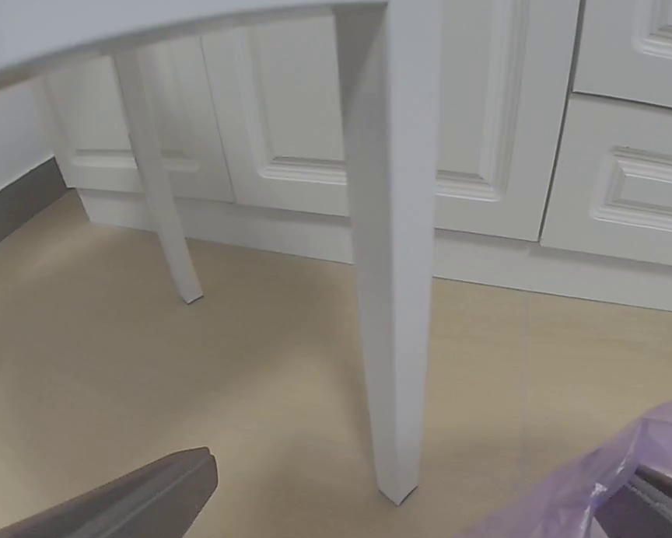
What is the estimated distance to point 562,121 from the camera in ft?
1.119

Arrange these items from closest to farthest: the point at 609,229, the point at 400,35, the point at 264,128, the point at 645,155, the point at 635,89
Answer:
the point at 400,35, the point at 635,89, the point at 645,155, the point at 609,229, the point at 264,128

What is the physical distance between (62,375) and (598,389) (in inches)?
24.69

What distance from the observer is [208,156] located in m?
0.527

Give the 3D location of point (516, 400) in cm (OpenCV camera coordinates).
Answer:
(17.9, 13.5, 36.9)

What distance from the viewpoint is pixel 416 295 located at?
0.172 metres

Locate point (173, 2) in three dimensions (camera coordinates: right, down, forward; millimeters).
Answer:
(-33, -50, 67)

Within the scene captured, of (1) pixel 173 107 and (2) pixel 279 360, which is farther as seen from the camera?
(1) pixel 173 107

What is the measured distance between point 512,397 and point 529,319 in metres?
0.120

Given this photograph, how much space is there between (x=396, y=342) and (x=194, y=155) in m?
0.457

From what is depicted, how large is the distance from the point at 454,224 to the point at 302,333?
22.1cm

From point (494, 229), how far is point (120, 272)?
1.827 ft

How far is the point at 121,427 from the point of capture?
1.293 ft

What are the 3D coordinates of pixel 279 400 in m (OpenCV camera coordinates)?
(-0.060, 0.135, 0.407)

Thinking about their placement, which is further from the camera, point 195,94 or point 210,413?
point 195,94

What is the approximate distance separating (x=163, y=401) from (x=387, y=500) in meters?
0.257

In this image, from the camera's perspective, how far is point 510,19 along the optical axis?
0.985 ft

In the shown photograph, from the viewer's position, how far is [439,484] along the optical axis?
0.317 metres

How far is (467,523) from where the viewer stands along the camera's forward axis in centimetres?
28.5

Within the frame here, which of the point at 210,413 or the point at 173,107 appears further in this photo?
the point at 173,107

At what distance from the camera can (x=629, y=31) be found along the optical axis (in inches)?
10.25

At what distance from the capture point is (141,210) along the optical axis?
673 millimetres

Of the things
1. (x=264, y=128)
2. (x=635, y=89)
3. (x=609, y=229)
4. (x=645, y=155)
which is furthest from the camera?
(x=264, y=128)
